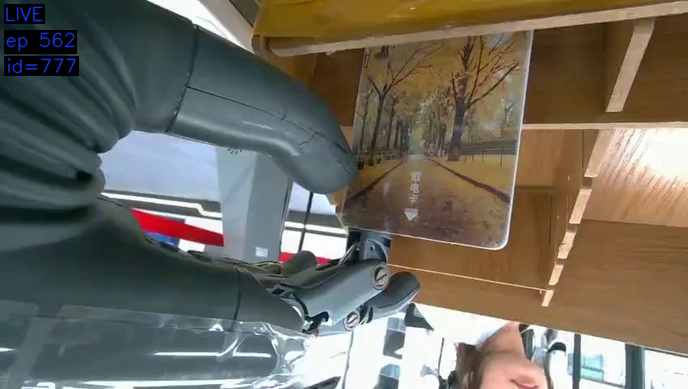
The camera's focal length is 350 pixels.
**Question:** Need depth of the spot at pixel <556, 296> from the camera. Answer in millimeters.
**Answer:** 195 mm

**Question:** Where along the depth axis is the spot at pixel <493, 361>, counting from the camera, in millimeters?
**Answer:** 767 mm

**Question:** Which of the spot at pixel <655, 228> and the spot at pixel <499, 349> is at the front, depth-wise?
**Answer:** The spot at pixel <655, 228>

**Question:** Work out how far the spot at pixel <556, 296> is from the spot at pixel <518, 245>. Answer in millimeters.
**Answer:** 40 mm

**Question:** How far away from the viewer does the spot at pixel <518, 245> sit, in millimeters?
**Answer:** 186 mm

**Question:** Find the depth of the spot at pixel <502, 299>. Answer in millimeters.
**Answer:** 203 mm

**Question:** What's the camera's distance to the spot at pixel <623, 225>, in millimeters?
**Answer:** 196 mm

